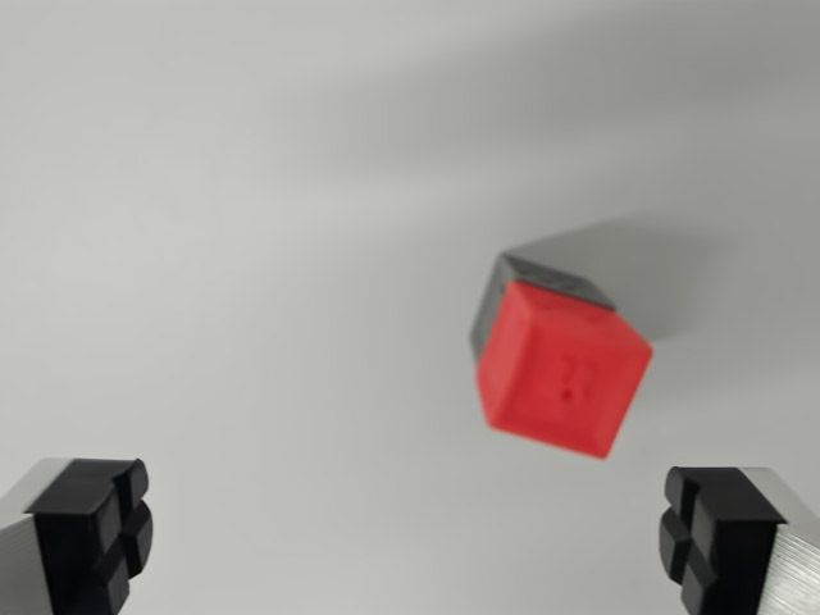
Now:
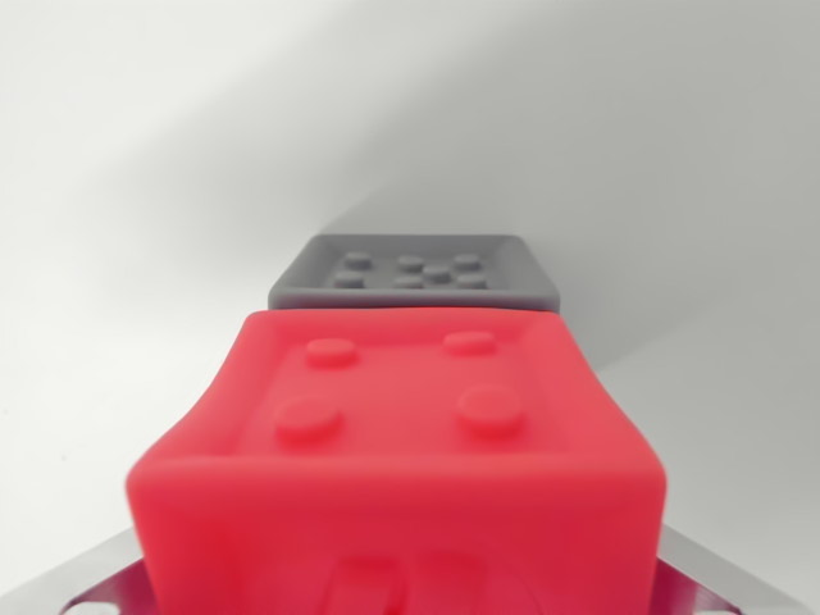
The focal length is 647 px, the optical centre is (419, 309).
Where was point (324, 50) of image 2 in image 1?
[537, 178]
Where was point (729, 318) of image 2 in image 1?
[666, 343]
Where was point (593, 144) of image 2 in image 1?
[633, 251]
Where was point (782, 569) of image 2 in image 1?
[655, 472]
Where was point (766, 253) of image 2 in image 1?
[690, 319]
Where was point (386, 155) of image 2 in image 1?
[546, 228]
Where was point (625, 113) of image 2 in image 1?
[650, 242]
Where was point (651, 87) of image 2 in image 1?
[664, 235]
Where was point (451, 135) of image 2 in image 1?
[576, 228]
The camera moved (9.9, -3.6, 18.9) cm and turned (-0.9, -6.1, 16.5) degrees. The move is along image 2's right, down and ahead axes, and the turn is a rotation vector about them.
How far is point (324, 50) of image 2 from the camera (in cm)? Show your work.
In image 1: (537, 178)
Lens distortion: small
With the camera's turn undone = (537, 178) rotated by (0.9, 6.1, -16.5) degrees = (564, 126)
Parallax in x = 564 - 324 = 240 px
Pixels from centre = 564 - 419 = 145 px
Depth = (focal length * move right - pixels from centre * move ahead) / parallax = (647 * 9.9 - 145 * 18.9) / 240 = (6405.3 - 2740.5) / 240 = 3664.8 / 240 = 15.3 cm
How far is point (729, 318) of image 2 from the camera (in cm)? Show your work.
In image 1: (666, 343)
Lens distortion: small
With the camera's turn undone = (666, 343) rotated by (0.9, 6.1, -16.5) degrees = (746, 249)
Parallax in y = 249 - 318 = -69 px
Pixels from centre = 249 - 309 = -60 px
Depth = (focal length * move down - pixels from centre * move ahead) / parallax = (647 * (-3.6) - (-60) * 18.9) / (-69) = (-2329.2 - (-1134)) / (-69) = -1195.2 / (-69) = 17.3 cm
